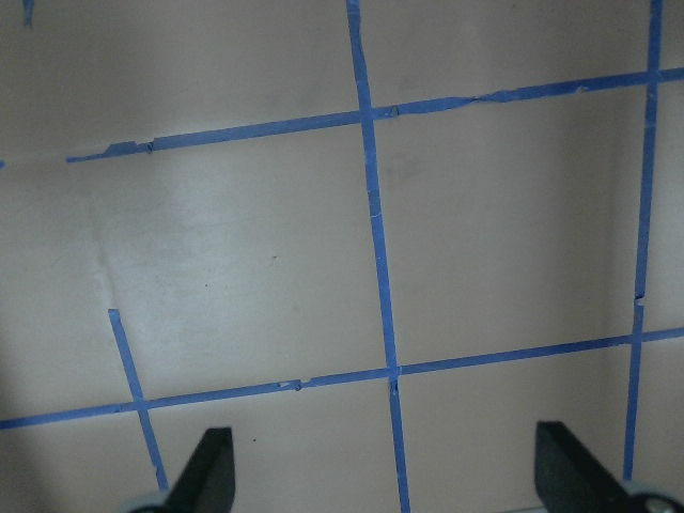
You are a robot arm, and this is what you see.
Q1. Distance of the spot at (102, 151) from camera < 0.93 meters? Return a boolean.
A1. true

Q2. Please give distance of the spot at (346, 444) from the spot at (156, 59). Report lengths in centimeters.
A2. 39 centimeters

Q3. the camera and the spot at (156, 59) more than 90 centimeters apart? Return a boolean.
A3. false

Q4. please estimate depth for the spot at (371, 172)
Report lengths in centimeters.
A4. 42 centimeters

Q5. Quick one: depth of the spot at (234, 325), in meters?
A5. 0.46 meters

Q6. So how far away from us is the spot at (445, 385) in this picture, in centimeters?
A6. 49 centimeters

